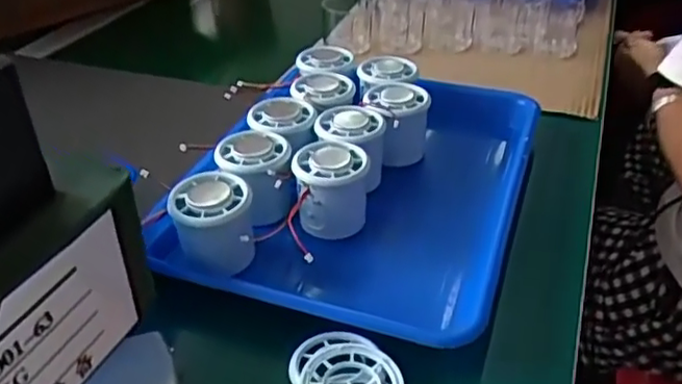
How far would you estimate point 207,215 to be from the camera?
424mm

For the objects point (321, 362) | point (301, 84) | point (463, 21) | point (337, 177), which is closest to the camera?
point (321, 362)

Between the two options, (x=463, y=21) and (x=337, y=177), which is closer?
(x=337, y=177)

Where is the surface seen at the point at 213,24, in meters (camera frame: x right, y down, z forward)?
(-0.325, -0.429, 1.658)

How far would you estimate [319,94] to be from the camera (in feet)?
1.824

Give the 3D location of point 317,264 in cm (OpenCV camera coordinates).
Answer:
(-1.9, 5.6, 50.2)

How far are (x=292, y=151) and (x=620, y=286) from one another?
1.618 feet

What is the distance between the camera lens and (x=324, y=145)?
48.7 cm

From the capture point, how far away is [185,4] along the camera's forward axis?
0.997 meters

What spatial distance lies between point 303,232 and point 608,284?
47.2cm

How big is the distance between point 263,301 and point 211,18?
4.444ft

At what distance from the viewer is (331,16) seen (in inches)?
28.92

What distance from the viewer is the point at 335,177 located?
45.5 centimetres

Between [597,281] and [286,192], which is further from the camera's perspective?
[597,281]

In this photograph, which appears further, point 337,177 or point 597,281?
point 597,281

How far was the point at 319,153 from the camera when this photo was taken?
1.563 feet

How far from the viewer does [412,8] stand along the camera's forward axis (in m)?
0.803

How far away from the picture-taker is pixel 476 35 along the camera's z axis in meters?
0.826

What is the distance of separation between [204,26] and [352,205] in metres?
1.309

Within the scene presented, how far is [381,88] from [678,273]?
0.406m

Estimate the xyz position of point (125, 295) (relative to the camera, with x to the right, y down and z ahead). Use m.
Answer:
(-0.044, 0.021, 0.132)

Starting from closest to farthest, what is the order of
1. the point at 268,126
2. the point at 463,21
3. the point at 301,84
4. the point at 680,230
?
the point at 268,126 < the point at 301,84 < the point at 680,230 < the point at 463,21

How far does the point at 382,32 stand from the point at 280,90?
0.229 metres
